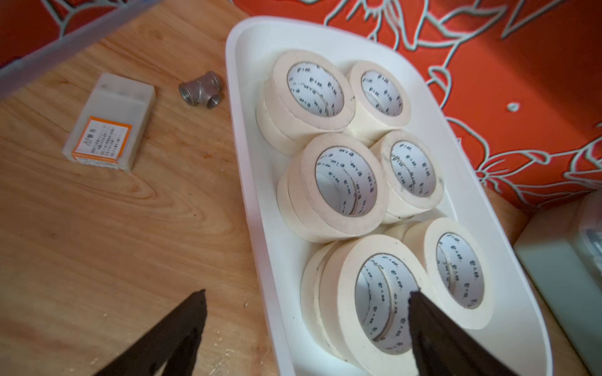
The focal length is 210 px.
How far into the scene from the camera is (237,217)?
24.5 cm

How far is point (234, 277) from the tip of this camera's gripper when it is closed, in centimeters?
15.2

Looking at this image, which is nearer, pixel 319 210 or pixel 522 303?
pixel 319 210

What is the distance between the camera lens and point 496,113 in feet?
1.293

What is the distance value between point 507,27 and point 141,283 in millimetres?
549

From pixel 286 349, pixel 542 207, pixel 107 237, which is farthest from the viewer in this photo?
pixel 542 207

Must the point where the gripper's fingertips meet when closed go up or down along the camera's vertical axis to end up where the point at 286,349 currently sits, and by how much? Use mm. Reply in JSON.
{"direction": "down", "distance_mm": 51}

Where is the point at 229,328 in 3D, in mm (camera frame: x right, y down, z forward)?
(-72, 133, 204)

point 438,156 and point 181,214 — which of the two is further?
point 438,156

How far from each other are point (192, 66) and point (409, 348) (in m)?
0.396

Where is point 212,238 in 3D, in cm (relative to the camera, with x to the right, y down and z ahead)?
(-9.8, 5.7, 22.7)

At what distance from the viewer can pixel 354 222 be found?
21.7 centimetres

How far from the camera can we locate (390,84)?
0.346m

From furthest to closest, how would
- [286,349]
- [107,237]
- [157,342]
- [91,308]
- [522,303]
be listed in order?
1. [522,303]
2. [107,237]
3. [91,308]
4. [286,349]
5. [157,342]

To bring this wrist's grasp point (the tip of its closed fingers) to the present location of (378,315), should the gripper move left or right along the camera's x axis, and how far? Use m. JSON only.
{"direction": "right", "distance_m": 0.078}

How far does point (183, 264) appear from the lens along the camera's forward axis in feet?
0.683

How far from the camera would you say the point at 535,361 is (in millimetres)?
240

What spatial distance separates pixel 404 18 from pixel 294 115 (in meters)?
0.266

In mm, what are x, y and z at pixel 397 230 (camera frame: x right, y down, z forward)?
(126, 61, 284)

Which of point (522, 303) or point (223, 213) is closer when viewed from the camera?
point (223, 213)

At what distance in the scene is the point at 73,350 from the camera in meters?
0.161

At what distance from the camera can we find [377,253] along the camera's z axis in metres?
0.214

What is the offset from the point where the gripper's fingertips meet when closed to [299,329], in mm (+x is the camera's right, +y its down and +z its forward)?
(-4, 97, 129)

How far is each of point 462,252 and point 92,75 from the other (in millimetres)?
496

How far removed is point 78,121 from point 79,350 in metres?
0.186

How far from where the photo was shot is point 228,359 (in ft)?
0.639

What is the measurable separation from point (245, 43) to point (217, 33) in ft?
0.478
